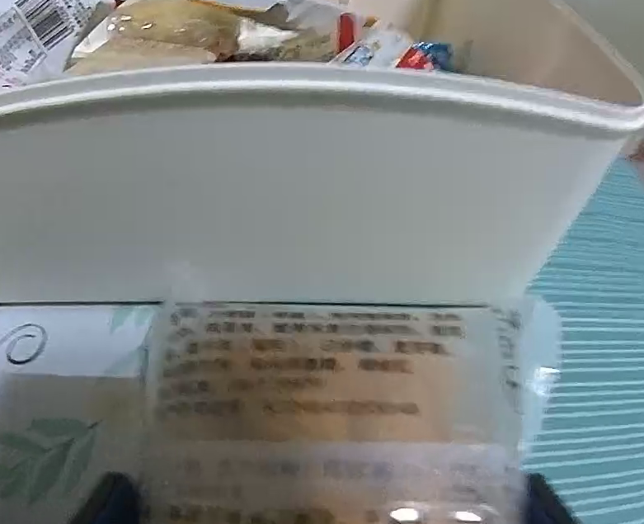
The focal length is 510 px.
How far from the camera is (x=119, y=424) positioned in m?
0.131

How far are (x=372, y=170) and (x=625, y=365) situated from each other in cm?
11.7

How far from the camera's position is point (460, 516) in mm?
79

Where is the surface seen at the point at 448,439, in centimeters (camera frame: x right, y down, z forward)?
(2.4, 3.3, 8.9)

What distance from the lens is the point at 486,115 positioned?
0.323 feet

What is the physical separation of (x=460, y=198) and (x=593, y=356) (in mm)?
84

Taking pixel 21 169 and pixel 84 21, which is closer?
pixel 21 169

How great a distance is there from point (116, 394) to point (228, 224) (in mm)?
62

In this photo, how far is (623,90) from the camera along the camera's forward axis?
0.112 m

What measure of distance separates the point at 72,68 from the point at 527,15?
0.186 metres

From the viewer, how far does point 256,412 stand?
8.9 cm

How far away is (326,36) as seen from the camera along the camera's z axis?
0.196 m

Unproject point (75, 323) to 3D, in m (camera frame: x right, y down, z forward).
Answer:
(-0.082, 0.018, 0.153)

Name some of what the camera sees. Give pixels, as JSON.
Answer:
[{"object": "clear biscuit packet", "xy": [331, 457]}]

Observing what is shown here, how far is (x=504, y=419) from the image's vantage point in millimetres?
97

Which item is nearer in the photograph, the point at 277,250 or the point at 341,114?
the point at 341,114

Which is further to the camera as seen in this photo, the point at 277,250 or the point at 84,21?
the point at 84,21

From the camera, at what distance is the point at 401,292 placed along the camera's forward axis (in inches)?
5.96
